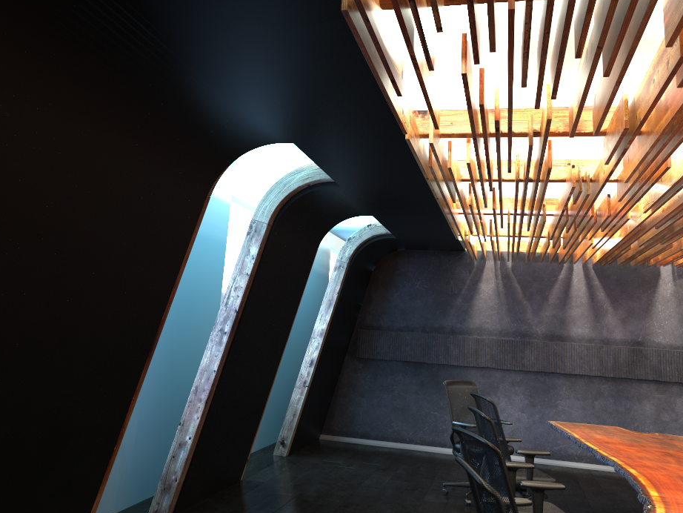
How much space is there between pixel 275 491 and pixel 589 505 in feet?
11.4

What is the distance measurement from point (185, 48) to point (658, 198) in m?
4.02

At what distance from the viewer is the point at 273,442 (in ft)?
33.4

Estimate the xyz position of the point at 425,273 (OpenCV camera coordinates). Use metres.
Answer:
(1.37, 0.26, 10.73)

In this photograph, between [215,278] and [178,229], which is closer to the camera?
[178,229]

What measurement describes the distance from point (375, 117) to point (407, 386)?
7.21m

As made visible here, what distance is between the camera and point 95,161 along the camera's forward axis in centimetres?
354

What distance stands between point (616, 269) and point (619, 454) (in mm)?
4653

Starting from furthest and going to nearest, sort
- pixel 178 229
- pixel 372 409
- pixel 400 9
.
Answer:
1. pixel 372 409
2. pixel 178 229
3. pixel 400 9

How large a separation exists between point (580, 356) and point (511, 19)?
8.50 meters

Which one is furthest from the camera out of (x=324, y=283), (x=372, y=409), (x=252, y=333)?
(x=324, y=283)

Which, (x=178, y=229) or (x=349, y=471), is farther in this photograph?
(x=349, y=471)

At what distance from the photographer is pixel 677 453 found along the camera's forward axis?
6282mm

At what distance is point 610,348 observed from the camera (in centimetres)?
993

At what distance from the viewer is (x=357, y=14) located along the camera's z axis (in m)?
2.57

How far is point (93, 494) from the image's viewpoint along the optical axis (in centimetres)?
470

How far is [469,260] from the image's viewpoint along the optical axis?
10.6m

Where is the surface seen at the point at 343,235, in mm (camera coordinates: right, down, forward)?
(37, -433, 13181)

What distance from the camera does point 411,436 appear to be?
10.5 metres

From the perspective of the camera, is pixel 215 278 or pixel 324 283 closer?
pixel 215 278

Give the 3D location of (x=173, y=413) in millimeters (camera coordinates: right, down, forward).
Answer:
(-1761, 1624, 7074)

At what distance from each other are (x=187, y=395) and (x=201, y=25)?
5.25 meters

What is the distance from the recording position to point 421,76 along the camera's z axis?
3011 mm
